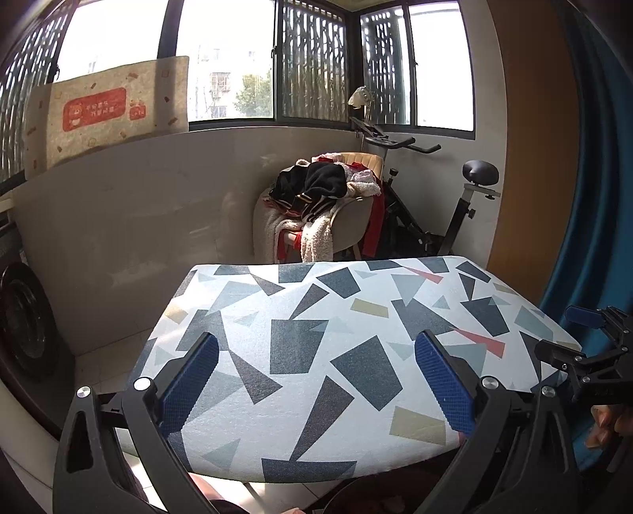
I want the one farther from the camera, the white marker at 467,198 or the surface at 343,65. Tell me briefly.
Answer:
I'd need a view that shows the white marker, and this one doesn't.
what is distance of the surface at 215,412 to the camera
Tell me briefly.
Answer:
The depth is 291 mm.
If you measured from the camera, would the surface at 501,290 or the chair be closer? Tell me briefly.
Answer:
The nearer one is the surface at 501,290.
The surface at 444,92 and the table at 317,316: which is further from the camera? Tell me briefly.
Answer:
The surface at 444,92 is further away.
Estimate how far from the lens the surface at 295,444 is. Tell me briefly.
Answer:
Looks like 256 mm.
